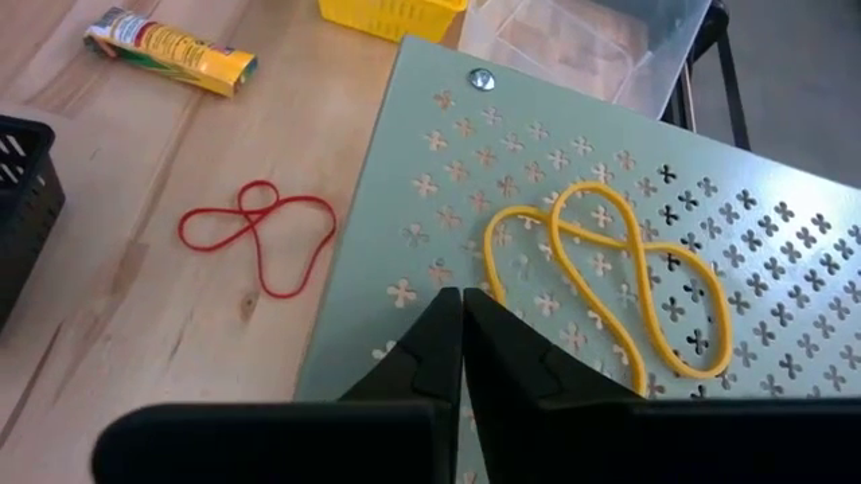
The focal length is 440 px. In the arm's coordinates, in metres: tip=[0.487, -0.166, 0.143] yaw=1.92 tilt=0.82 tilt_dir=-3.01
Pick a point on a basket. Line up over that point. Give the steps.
Basket: pixel (31, 190)
Where the gripper would land: (385, 386)
Gap right in the picture ≈ -0.171 m
Gap up in the picture ≈ 0.074 m
Picture right, in the arm's axes = (cos(yaw), sin(yaw)) = (cos(1.92), sin(1.92)) = (-0.342, 0.940)
Picture up, in the arm's axes = (-sin(yaw), cos(yaw)) = (-0.940, -0.342)
Move = gap right × picture right + gap up × picture up = -0.171 × (-0.342, 0.940) + 0.074 × (-0.940, -0.342) = (-0.011, -0.186) m
New position = tip + move = (0.487, -0.166) + (-0.011, -0.186) = (0.476, -0.352) m
Distance to move = √((-0.011)² + (-0.186)²) = 0.186 m
Lined up already (within 0.02 m)? 0.186 ≥ 0.02, so no
